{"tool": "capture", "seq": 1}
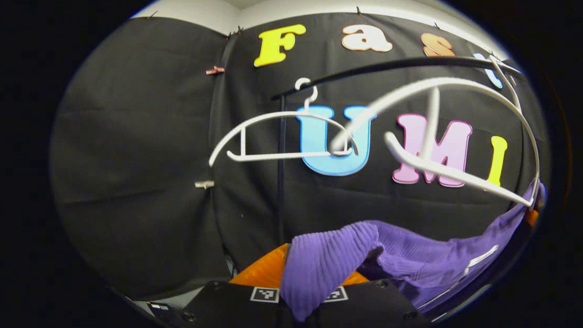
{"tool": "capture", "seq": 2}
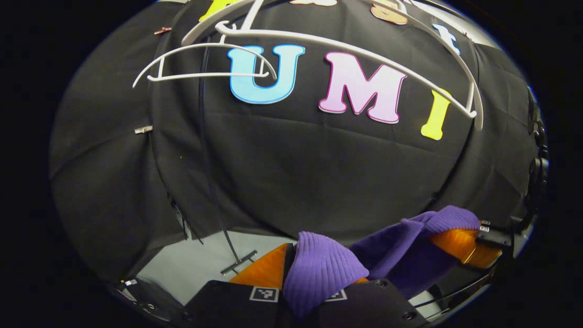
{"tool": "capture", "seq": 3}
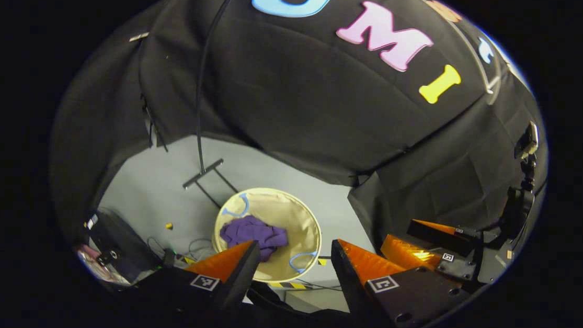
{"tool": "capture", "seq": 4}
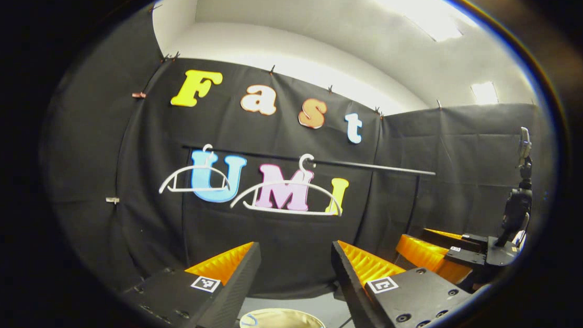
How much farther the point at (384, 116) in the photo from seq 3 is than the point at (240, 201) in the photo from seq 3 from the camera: 13.4 cm.
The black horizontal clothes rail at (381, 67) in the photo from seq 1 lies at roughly 17.9 cm from the camera.
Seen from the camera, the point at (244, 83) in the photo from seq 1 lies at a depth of 76.9 cm.
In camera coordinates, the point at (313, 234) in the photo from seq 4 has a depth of 97.8 cm.
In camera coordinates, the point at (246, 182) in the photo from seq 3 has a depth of 97.2 cm.
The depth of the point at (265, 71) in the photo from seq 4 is 107.4 cm.
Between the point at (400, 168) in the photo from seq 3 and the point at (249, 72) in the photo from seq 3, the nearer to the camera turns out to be the point at (249, 72) in the photo from seq 3.
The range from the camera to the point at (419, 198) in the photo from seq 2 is 68.1 cm.
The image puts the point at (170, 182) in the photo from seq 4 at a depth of 77.1 cm.
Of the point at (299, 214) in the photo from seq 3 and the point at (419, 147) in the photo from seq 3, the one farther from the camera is the point at (419, 147) in the photo from seq 3.
